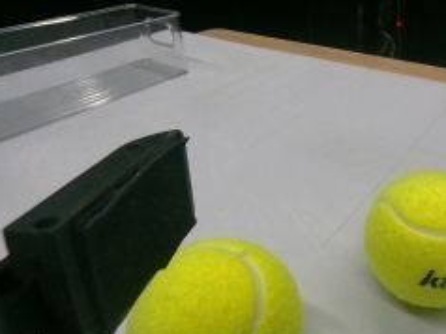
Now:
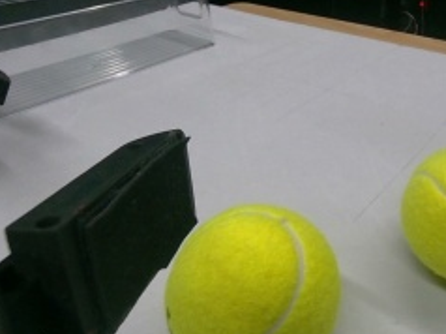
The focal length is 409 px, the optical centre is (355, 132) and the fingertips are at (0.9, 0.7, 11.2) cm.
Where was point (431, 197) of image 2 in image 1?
[390, 224]
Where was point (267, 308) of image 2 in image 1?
out of view
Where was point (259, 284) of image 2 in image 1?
[217, 319]
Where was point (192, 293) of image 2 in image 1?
[150, 331]
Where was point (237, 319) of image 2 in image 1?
out of view
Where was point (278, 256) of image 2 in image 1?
[236, 290]
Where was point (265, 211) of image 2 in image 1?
[225, 245]
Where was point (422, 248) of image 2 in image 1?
[384, 273]
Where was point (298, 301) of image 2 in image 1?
[257, 333]
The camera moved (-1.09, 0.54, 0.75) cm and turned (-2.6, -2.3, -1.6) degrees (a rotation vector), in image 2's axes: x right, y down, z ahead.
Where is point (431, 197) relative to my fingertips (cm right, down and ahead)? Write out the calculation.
Match in image 1: (390, 224)
Lens distortion: small
Without the rotation = (390, 224) rotated by (2.6, 2.3, 1.6) degrees = (404, 206)
Parallax in x = 404 - 431 = -27 px
Pixels from centre = 404 - 355 = 49 px
Depth = (focal length · move right - pixels from centre · move ahead) / parallax = (409 · (-1.09) - 49 · 0.75) / (-27) = (-445.81 - 36.75) / (-27) = -482.56 / (-27) = 17.9 cm
Right of the camera = (x - centre x) · depth / focal length = (431 - 355) · 17.9 / 409 = 3.3 cm
Down from the camera = (y - centre y) · depth / focal length = (197 - 132) · 17.9 / 409 = 2.8 cm
Offset = (right, down, depth) - fingertips = (3.3, 2.8, 17.9) - (0.9, 0.7, 11.2) = (2.4, 2.1, 6.7) cm
Would closing now pinch that exact spot? no
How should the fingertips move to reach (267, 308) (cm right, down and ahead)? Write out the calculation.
Match in image 1: out of view, so can't triangulate
Depth by eye ≈ 12.9 cm
Right of the camera = (x - centre x) · depth / focal length = (267 - 355) · 12.9 / 409 = -2.8 cm
Down from the camera = (y - centre y) · depth / focal length = (308 - 132) · 12.9 / 409 = 5.6 cm
Offset = (right, down, depth) - fingertips = (-2.8, 5.6, 12.9) - (0.9, 0.7, 11.2) = (-3.7, 4.9, 1.7) cm
Would closing now pinch that exact spot? no
